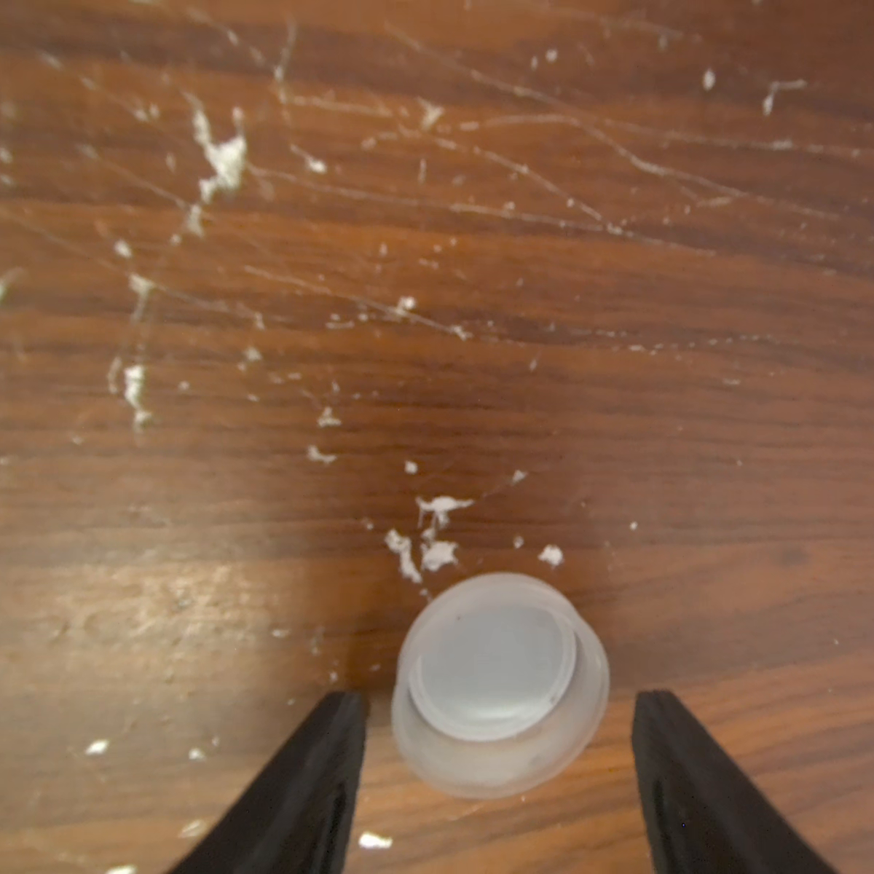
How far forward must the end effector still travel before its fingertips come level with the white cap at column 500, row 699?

~0.4 in

